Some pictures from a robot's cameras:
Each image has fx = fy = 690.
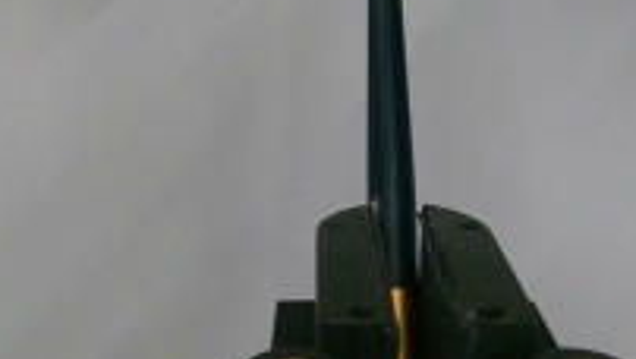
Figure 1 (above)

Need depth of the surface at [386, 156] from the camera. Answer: It's 3.9 inches away.
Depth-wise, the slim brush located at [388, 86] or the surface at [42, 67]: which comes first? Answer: the slim brush located at [388, 86]
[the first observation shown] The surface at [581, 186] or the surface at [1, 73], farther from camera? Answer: The farther one is the surface at [1, 73].
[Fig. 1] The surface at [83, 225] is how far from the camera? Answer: Approximately 7.2 inches.
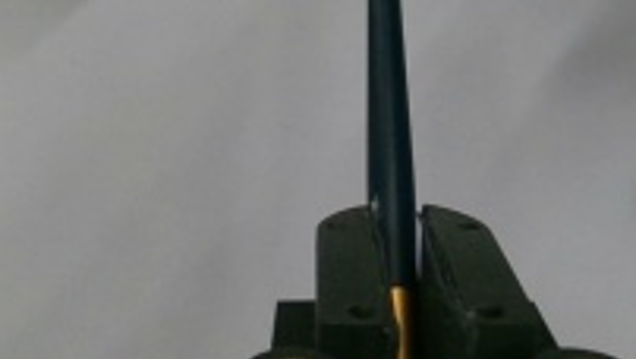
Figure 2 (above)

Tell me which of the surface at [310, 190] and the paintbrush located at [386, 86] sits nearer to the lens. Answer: The paintbrush located at [386, 86].
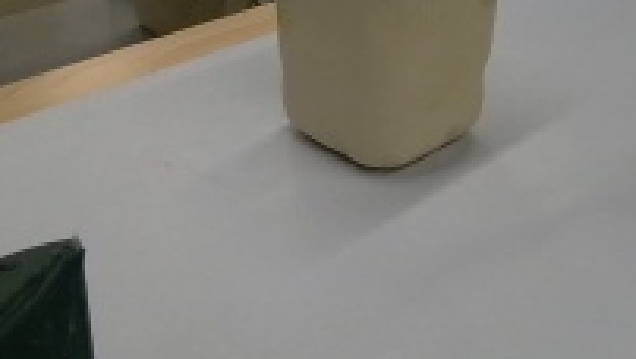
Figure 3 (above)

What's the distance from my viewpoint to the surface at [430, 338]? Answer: About 9.2 inches from the camera.
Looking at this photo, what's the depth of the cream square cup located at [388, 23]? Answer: That's 10.9 inches.
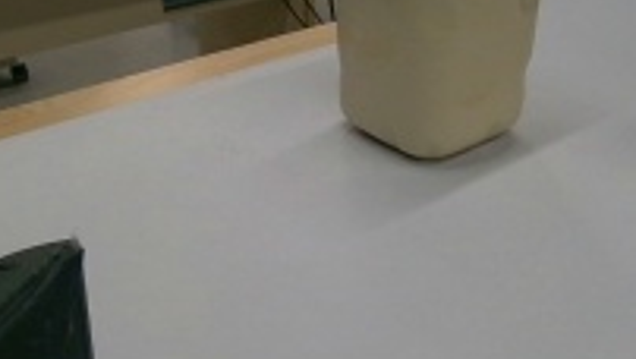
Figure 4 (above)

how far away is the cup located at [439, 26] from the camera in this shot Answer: Depth: 12.2 inches.
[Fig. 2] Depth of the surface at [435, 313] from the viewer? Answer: 3.3 inches, roughly.
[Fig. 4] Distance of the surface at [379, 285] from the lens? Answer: It's roughly 10.5 inches from the lens.
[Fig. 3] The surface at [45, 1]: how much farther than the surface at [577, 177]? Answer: The surface at [45, 1] sits 43.6 inches further back.
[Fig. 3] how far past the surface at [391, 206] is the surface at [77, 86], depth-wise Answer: My estimate is 5.6 inches.
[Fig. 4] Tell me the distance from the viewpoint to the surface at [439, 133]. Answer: 13.3 inches from the camera.
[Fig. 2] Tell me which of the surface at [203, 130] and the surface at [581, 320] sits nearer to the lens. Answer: The surface at [581, 320] is closest.
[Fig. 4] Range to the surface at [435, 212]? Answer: The camera is 12.3 inches from the surface at [435, 212].
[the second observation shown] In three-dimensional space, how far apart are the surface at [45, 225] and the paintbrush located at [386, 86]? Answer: I get 4.8 inches.
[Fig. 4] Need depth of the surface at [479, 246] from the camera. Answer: Roughly 11.3 inches from the viewpoint.
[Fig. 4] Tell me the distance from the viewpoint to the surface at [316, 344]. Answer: 9.5 inches, roughly.
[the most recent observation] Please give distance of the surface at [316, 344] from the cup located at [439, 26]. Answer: About 6.1 inches apart.
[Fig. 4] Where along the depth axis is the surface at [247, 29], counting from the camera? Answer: Approximately 65.9 inches.
